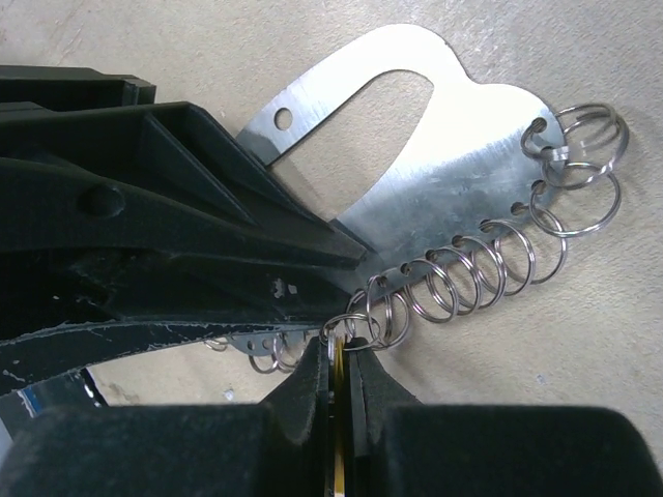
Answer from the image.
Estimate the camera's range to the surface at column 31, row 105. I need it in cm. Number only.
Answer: 11.2
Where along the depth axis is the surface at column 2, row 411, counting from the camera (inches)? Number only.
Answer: 12.6
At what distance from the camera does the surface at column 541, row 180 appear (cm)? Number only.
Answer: 13.0
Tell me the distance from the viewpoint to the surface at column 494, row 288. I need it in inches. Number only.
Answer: 5.6
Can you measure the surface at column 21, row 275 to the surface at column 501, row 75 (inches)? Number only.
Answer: 5.7
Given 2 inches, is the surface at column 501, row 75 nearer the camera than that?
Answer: no
